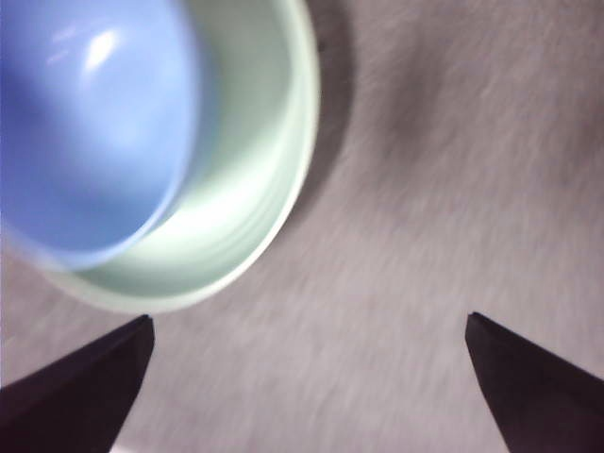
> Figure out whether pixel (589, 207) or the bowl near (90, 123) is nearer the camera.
Closer: pixel (589, 207)
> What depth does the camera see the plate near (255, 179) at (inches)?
The depth is 8.6 in.
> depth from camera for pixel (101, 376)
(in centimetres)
About 9.7 cm from the camera.
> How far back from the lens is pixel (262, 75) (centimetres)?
Estimated at 21.0 cm.
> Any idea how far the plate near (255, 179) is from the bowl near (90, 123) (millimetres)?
It's about 102 mm.
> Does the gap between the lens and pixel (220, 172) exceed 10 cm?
yes
